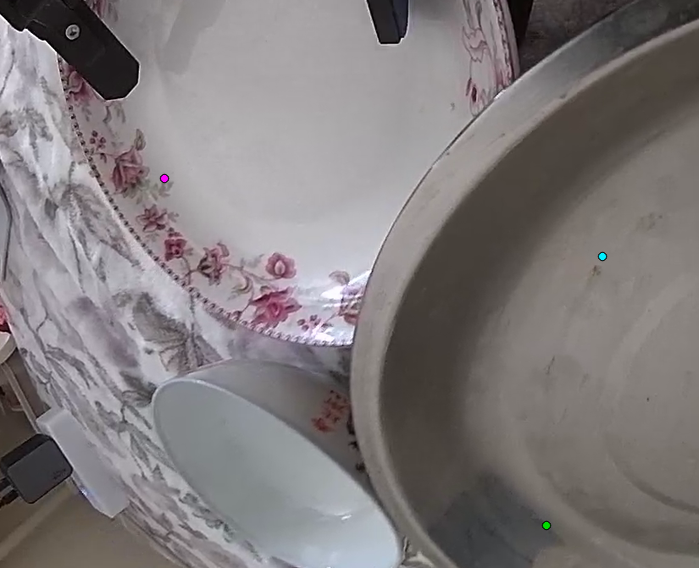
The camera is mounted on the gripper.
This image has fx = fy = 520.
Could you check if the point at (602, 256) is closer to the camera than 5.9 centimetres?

nope

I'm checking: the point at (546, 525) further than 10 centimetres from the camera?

yep

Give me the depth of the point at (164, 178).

about 20.0 centimetres

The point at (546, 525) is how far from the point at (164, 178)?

about 19.3 centimetres

